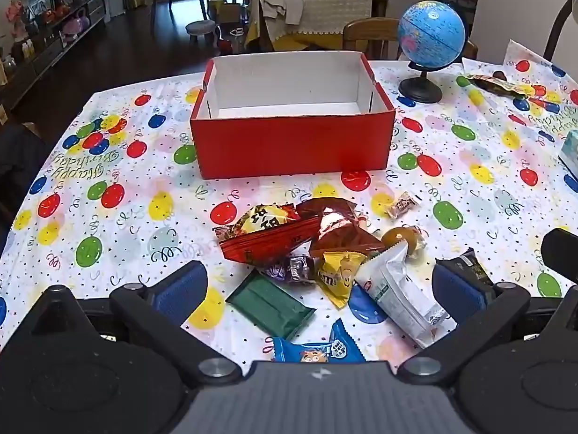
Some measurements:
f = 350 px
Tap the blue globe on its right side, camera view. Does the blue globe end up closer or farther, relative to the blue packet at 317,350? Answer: Closer
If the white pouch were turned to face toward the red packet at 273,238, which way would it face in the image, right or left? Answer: Left
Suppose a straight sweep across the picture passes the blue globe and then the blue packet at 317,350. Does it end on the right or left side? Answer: Left
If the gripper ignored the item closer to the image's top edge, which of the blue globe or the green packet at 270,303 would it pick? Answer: The green packet
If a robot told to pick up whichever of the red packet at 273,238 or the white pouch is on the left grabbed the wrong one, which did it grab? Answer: The white pouch
